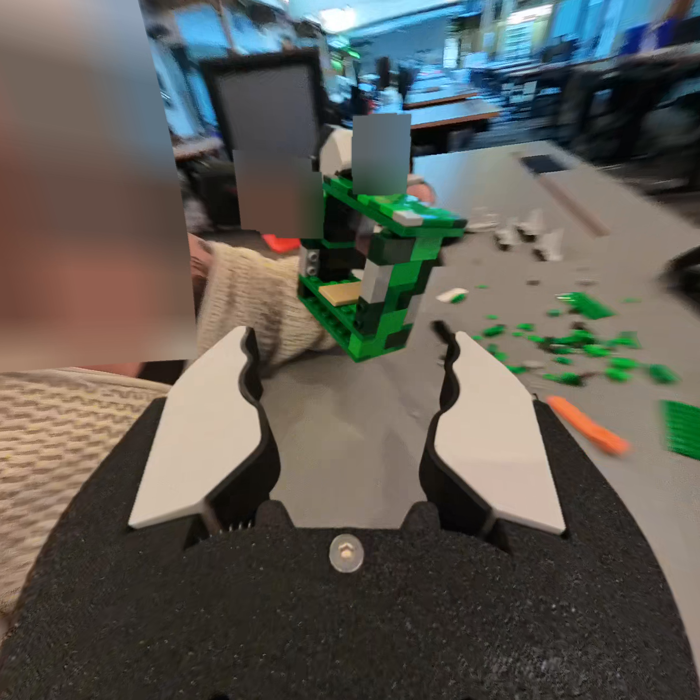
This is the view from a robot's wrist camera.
Prompt: If I'm looking through this camera, how far away is pixel 175,503, in centimetres? Reply in plain English.
Response: It's roughly 6.0 cm from the lens.

Prompt: Camera-to-pixel 310,485 range, in centimetres? Reply in plain English.
Response: Looks like 30.1 cm.

Prompt: depth check: pixel 645,18 vs pixel 575,176, which is farther
Reply in plain English.
Response: Pixel 645,18 is the farther one.

